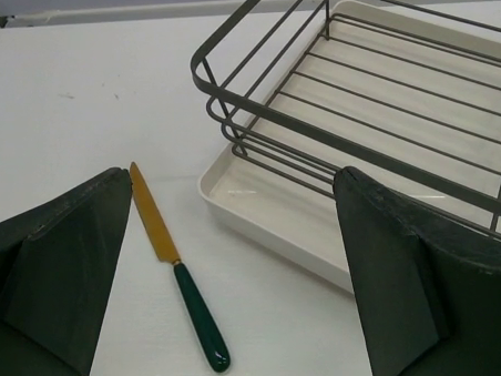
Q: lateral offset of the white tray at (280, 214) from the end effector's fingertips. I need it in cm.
Right by 3.1 centimetres.
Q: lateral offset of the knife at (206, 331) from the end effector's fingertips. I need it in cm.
Left by 2.2 centimetres.
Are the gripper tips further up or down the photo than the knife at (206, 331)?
Up.
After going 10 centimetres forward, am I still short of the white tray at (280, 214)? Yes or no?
No.
